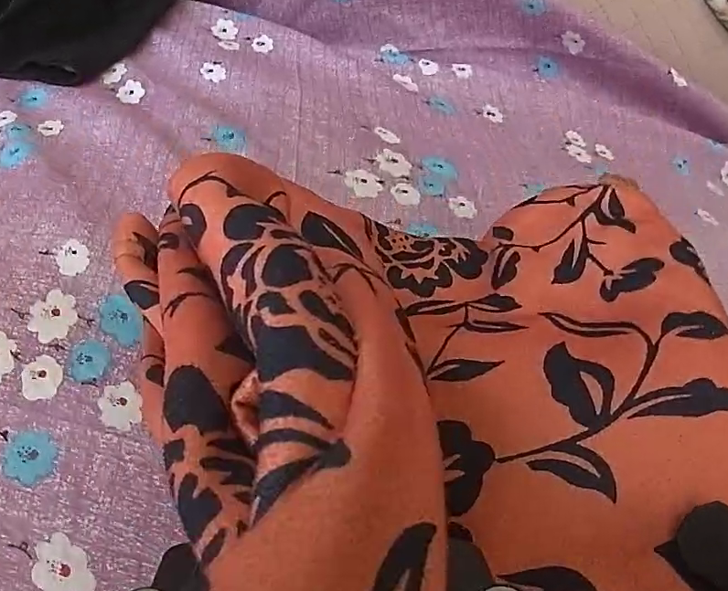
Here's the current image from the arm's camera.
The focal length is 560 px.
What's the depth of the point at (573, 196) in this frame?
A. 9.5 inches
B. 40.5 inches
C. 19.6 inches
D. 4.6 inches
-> A
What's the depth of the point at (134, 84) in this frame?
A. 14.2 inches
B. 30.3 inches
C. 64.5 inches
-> A
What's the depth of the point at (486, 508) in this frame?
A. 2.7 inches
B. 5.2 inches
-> B
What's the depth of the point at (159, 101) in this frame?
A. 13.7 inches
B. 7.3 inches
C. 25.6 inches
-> A
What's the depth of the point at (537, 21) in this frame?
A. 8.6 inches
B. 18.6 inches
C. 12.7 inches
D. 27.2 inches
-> B
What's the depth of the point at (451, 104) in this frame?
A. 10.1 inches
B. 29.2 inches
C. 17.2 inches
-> C
